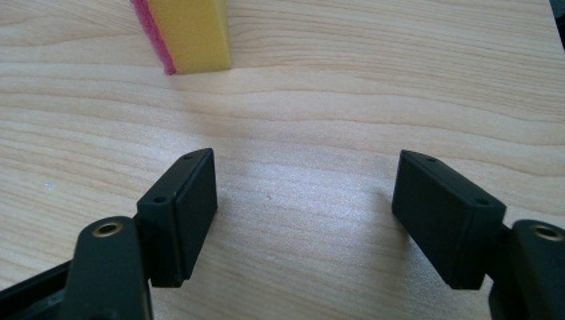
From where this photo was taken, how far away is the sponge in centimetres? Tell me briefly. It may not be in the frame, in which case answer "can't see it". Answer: Roughly 11.8 centimeters.
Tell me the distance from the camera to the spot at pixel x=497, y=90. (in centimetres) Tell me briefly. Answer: Looks like 13.6 centimeters.
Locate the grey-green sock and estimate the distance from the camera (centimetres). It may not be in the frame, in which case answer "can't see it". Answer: can't see it
